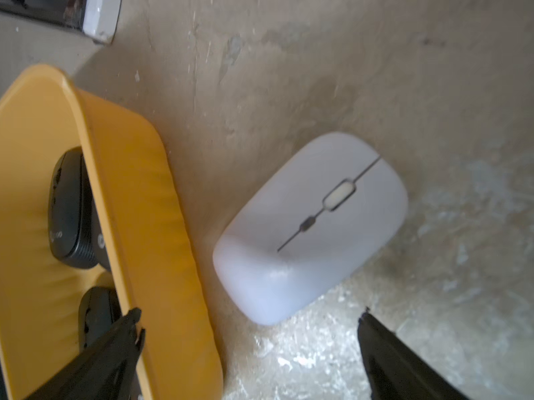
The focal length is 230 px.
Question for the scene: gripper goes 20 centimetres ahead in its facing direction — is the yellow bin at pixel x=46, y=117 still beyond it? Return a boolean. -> false
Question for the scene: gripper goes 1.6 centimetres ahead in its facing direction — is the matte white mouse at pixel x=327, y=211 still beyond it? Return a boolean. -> true
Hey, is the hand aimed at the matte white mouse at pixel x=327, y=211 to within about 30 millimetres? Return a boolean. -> false
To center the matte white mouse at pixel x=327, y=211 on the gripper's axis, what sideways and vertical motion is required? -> It's 1.5 inches right and 1.5 inches up.
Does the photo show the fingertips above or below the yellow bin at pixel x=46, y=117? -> The fingertips appear below the yellow bin at pixel x=46, y=117 in the photo.
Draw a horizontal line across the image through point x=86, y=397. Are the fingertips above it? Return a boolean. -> True.
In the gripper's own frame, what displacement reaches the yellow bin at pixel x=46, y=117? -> You'd move 5.6 inches left, 2.6 inches up and 4.1 inches forward.
